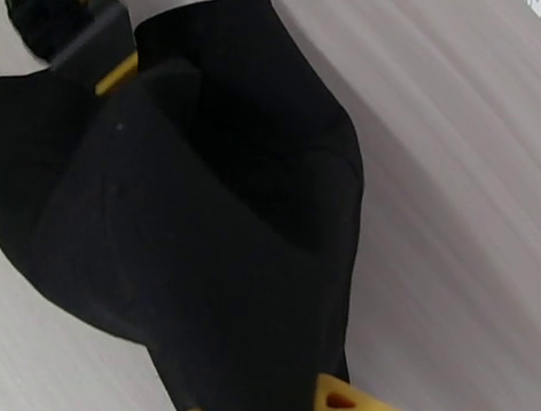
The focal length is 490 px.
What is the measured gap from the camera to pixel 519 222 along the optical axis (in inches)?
15.99

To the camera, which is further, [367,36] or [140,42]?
[367,36]

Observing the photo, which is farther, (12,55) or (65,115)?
(12,55)

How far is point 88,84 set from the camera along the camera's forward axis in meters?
0.281

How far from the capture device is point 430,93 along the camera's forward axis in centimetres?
42.5

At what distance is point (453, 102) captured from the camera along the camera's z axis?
0.428 m

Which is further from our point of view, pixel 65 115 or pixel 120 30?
pixel 65 115

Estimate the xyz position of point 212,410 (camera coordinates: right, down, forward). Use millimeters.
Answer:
(-10, 33, 73)

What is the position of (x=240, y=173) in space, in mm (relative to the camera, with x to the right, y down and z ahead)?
(-23, -24, 358)

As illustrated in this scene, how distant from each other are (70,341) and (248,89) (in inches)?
9.27

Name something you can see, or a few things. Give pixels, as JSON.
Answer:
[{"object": "cloth", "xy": [211, 240]}]

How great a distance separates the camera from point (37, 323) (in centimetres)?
31.2

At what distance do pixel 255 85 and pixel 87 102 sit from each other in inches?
5.17

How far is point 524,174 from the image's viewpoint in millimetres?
422

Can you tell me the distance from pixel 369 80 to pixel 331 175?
4.60 inches

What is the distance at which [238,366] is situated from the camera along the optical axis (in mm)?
77

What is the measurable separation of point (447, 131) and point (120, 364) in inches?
13.31

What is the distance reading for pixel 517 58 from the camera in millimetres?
464
